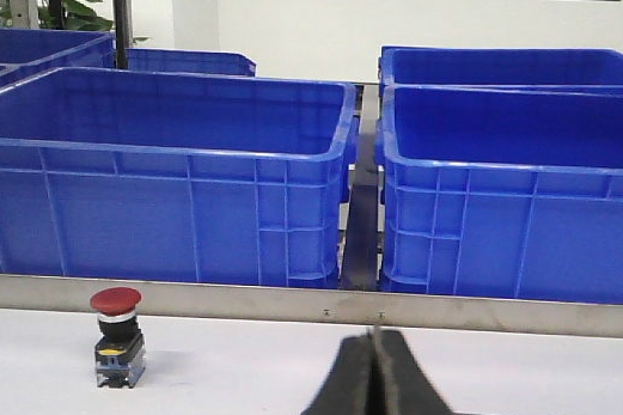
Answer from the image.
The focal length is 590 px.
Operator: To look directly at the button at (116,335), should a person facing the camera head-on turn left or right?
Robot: right
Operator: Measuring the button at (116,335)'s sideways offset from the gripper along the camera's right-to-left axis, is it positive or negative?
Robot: positive
